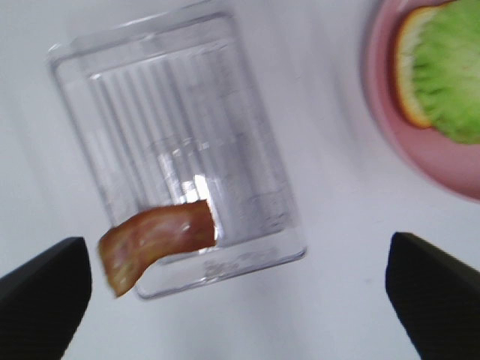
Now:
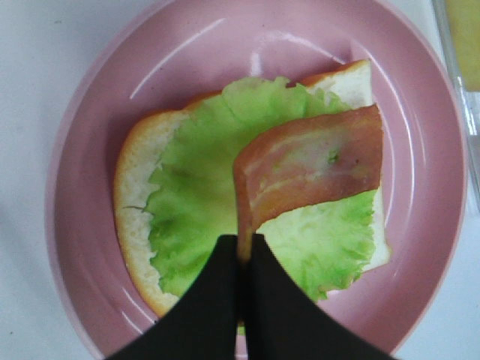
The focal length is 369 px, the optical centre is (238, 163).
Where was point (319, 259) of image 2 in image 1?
out of view
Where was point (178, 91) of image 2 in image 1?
[432, 2]
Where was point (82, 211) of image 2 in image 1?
[374, 56]
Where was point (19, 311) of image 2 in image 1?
[323, 112]
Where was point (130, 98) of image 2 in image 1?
[407, 1]
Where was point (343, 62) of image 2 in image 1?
out of view
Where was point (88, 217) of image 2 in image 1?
[376, 60]
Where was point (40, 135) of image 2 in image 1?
[353, 20]
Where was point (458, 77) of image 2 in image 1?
out of view
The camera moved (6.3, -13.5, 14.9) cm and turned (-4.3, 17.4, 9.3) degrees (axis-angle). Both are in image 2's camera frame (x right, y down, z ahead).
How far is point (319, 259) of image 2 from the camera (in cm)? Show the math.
Same point in image 1: out of view, so can't triangulate
Depth by eye: about 18.2 cm
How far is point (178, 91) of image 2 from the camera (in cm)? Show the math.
Same point in image 1: (432, 2)
Lens distortion: small
With the camera's turn undone = (432, 2) rotated by (4.3, -17.4, -9.3) degrees = (282, -34)
Parallax in y = -34 - 91 = -125 px
Pixels from centre = -34 - 163 = -197 px
Depth = (focal length * move down - pixels from centre * move ahead) / parallax = (369 * (-13.5) - (-197) * 14.9) / (-125) = (-4981.5 - (-2935.3)) / (-125) = -2046.2 / (-125) = 16.4 cm
